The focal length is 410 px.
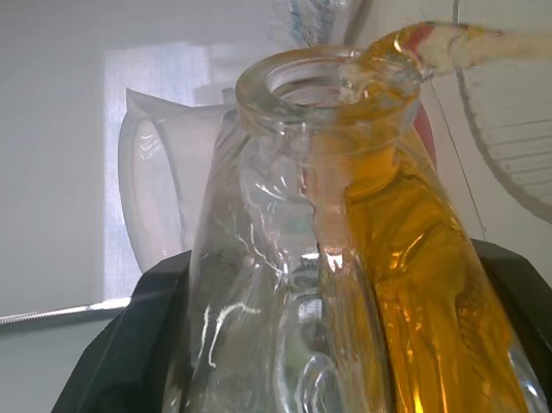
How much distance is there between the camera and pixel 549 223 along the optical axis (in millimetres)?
198

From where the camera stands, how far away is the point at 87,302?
0.486 m

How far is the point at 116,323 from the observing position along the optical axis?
0.218ft

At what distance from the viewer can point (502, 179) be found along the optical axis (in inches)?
9.29

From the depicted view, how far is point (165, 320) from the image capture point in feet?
0.221

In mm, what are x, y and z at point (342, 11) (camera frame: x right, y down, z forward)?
(75, -220, 459)

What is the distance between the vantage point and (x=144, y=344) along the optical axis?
64mm

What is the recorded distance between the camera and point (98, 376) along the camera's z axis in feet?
0.198

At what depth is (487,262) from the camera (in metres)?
0.074

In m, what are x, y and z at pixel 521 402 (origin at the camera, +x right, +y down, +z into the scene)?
(0.038, 0.030, 0.061)

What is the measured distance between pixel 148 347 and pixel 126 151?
0.309 metres

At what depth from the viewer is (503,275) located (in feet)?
0.234

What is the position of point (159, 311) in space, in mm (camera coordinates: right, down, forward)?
(-19, 18, 68)
